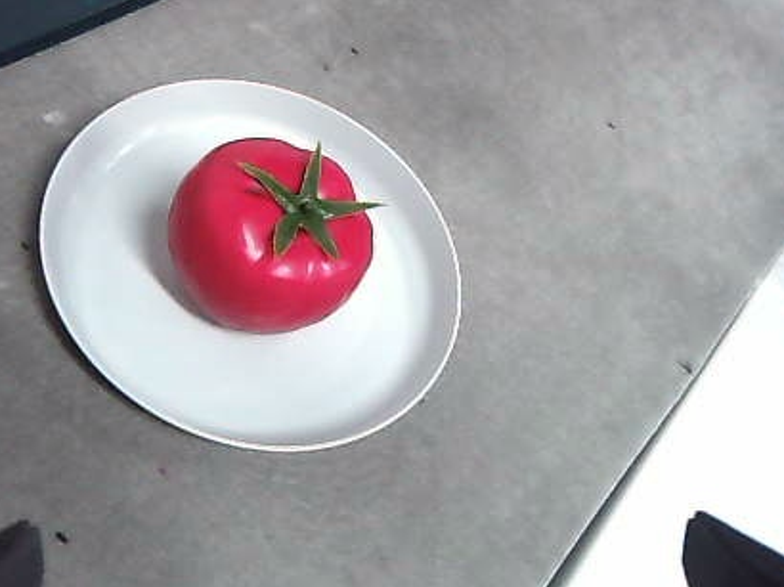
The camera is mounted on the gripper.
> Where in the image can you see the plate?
x=391, y=331
